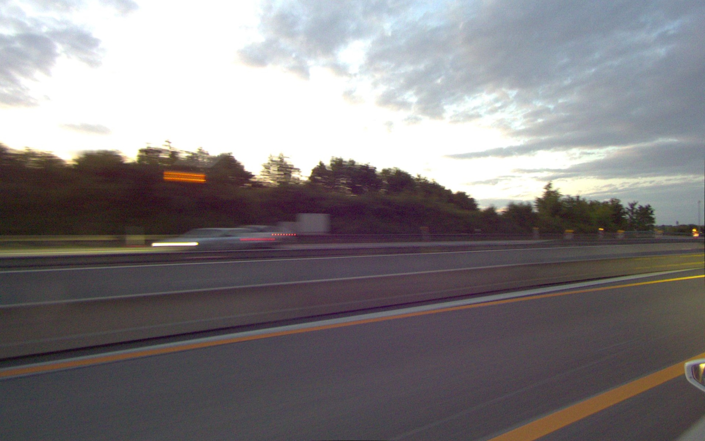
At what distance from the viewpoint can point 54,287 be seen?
462 cm

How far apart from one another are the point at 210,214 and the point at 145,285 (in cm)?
2582

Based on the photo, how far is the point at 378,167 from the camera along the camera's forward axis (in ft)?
189

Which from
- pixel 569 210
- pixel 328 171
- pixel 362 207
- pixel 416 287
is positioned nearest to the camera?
pixel 416 287

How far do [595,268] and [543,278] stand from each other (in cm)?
256

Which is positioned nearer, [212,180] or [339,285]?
[339,285]

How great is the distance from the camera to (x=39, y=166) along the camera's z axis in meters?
28.1

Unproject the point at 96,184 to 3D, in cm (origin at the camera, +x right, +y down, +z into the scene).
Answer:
(-1927, -279, 2687)

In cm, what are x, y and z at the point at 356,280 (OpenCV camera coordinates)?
(2, 93, 615)

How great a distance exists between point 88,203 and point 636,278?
1256 inches

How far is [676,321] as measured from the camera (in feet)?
18.8

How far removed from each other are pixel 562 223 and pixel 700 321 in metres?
58.9

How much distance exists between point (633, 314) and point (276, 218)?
30791mm

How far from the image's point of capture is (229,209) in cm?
3116

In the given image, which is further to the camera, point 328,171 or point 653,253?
point 328,171

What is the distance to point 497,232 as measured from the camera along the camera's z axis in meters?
47.4

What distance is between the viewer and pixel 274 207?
3488 centimetres

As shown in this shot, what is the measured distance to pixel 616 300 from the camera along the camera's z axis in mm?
7253

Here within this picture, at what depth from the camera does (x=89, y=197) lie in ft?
86.5

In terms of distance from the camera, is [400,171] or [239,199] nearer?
[239,199]

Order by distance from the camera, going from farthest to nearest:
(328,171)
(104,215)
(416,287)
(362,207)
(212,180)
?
(328,171) > (362,207) > (212,180) > (104,215) > (416,287)

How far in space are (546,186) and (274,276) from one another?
70768 mm

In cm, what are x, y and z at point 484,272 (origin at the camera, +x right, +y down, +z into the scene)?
(285, 105, 799)
